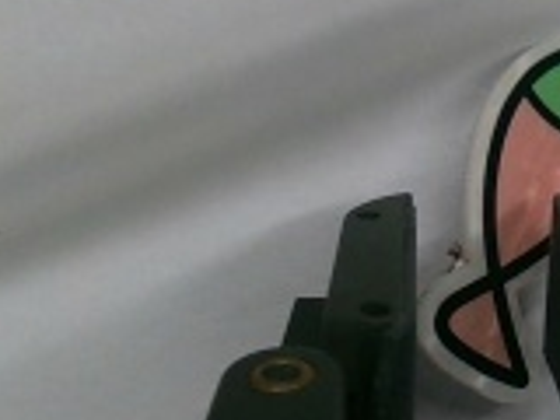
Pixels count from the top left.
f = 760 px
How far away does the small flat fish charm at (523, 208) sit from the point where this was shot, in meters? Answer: 0.100 meters.
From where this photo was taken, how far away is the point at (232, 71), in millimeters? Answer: 122 millimeters.
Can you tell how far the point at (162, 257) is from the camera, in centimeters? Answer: 11.5 centimeters.
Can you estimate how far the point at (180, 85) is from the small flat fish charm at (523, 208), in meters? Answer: 0.055 meters.
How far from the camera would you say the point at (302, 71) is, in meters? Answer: 0.120 meters.
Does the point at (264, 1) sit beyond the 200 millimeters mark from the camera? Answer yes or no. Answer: No.
